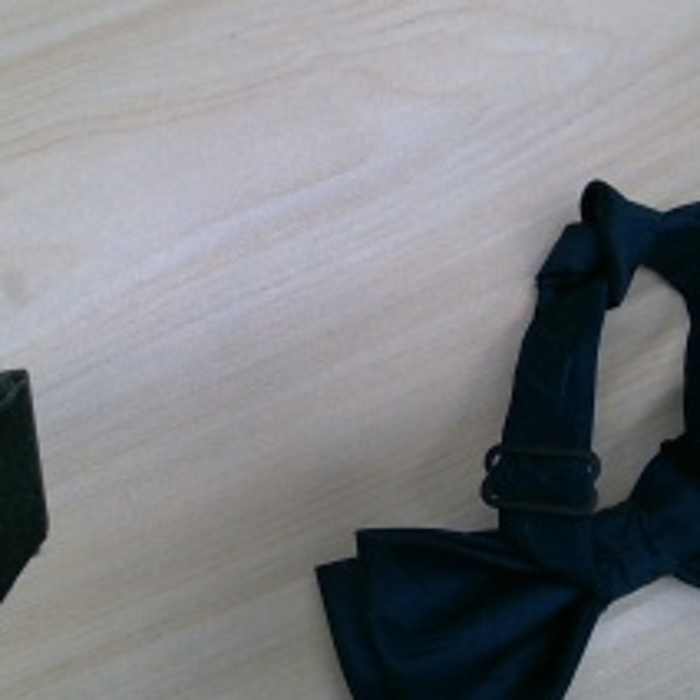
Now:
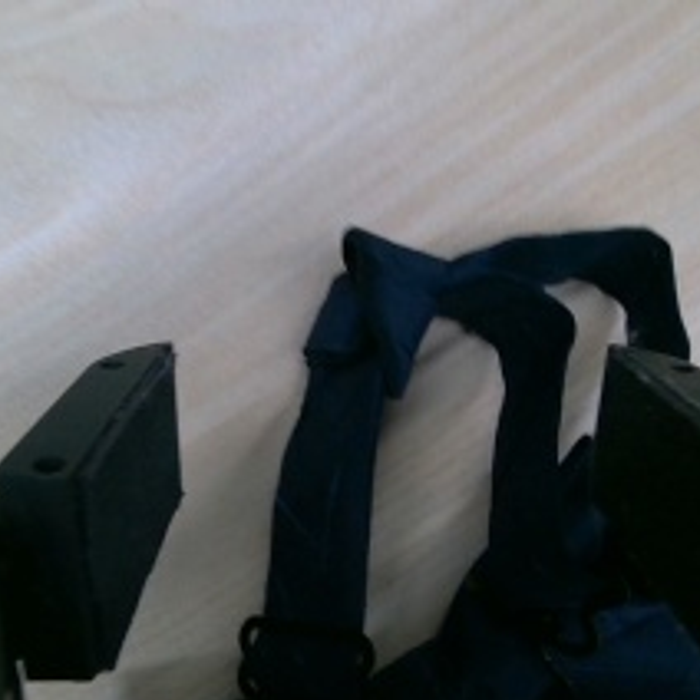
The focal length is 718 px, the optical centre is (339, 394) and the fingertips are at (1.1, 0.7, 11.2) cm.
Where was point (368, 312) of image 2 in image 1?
[603, 239]
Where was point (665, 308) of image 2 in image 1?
out of view
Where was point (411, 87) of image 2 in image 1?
[631, 102]
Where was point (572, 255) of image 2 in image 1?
out of view
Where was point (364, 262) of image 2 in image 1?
[602, 203]
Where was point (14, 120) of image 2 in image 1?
[343, 96]
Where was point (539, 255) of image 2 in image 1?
out of view
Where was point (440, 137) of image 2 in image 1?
[652, 139]
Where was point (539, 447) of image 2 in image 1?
out of view
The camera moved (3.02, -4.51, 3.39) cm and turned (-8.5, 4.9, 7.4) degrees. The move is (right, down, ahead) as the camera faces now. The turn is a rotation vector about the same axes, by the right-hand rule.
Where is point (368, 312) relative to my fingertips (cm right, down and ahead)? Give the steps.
In image 1: (603, 239)
Lens distortion: small
With the camera's turn undone = (603, 239) rotated by (8.5, -4.9, -7.4) degrees = (517, 99)
Disparity in y = 99 − 312 = -213 px
Pixels from centre = 99 − 394 = -295 px
Depth = (focal length × move down − pixels from centre × move ahead) ÷ disparity = (718 × (-4.51) − (-295) × 3.39) ÷ (-213) = (-3238.18 − (-1000.05)) ÷ (-213) = -2238.13 ÷ (-213) = 10.5 cm
Right of the camera = (x − centre x) × depth ÷ focal length = (368 − 339) × 10.5 ÷ 718 = 0.4 cm
Down from the camera = (y − centre y) × depth ÷ focal length = (312 − 394) × 10.5 ÷ 718 = -1.2 cm
From the fingertips = (right, down, depth) − fingertips = (0.4, -1.2, 10.5) − (1.1, 0.7, 11.2) = (-0.7, -1.9, -0.7) cm
Between the fingers? no
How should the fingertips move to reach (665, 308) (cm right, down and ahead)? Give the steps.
In image 1: out of view, so can't triangulate
Depth ≈ 11.4 cm
Right of the camera = (x − centre x) × depth ÷ focal length = (665 − 339) × 11.4 ÷ 718 = 5.2 cm
Down from the camera = (y − centre y) × depth ÷ focal length = (308 − 394) × 11.4 ÷ 718 = -1.4 cm
From the fingertips = (right, down, depth) − fingertips = (5.2, -1.4, 11.4) − (1.1, 0.7, 11.2) = (4.1, -2.1, 0.2) cm
Between the fingers? no
